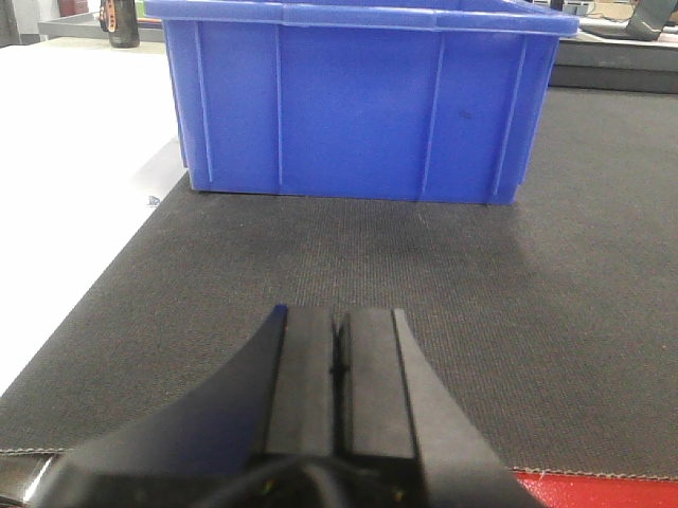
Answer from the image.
The segment joining pixel x=480, y=358 and the blue bin at x=356, y=101 has a length of 24.6 cm.
The blue bin at x=356, y=101 is at a depth of 45.3 cm.
In this image, the depth of pixel x=27, y=274 is roughly 40.7 cm.
Measured from the camera, pixel x=173, y=84 is 45.3 cm away.
Comparing how far pixel x=43, y=48 and pixel x=536, y=345 are from the camera, the farther is pixel x=43, y=48.
The distance from the camera to pixel x=563, y=392 minus the distance to pixel x=214, y=450 comes out to 21.8 cm.
